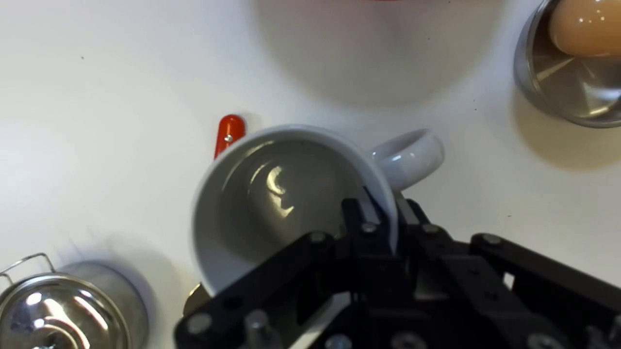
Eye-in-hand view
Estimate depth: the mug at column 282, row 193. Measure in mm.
approx. 206mm
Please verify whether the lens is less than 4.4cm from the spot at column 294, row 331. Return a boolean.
false
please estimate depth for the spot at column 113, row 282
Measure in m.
approx. 0.262m
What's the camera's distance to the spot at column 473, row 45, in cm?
approx. 24.0cm
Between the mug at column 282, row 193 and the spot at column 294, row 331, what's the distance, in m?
approx. 0.108m
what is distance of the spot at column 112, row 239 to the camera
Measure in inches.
approx. 10.7in
